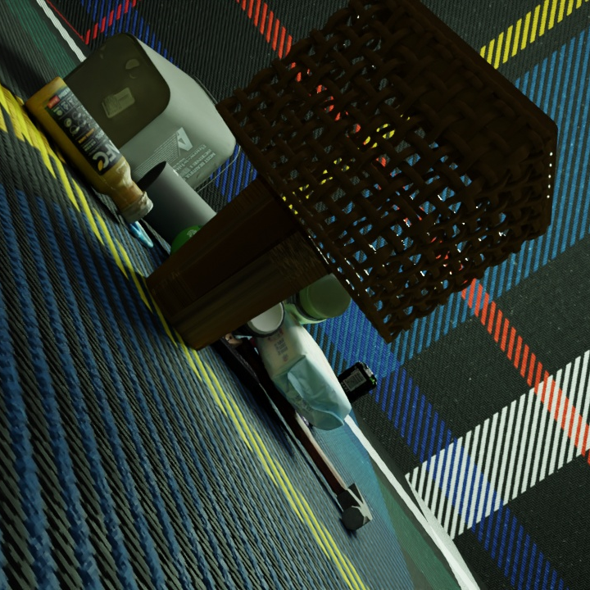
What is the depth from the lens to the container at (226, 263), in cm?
81.9
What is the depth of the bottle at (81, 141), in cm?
88.9
